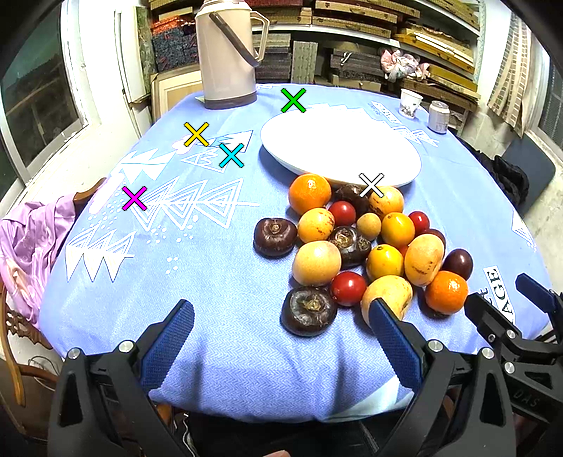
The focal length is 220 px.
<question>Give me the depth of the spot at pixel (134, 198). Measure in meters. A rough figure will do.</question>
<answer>approximately 0.27 meters</answer>
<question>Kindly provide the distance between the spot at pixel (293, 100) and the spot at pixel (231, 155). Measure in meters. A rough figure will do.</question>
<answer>approximately 0.33 meters</answer>
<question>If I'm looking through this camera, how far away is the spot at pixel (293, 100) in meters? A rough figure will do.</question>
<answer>approximately 0.52 meters</answer>
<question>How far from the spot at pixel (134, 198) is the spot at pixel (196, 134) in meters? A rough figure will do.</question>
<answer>approximately 0.21 meters</answer>
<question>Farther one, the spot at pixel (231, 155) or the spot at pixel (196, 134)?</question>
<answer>the spot at pixel (196, 134)</answer>
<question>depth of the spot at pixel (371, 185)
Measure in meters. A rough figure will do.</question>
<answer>approximately 0.23 meters</answer>
